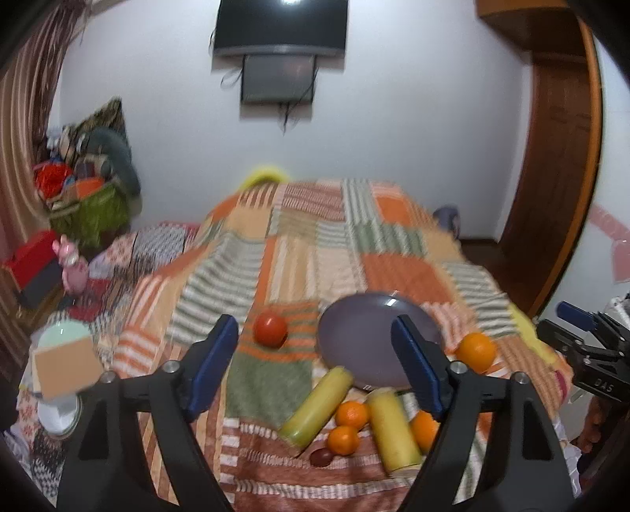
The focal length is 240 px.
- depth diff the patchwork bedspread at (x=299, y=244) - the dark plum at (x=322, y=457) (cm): 36
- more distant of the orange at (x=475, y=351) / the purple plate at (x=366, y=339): purple plate
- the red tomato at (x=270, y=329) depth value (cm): 32
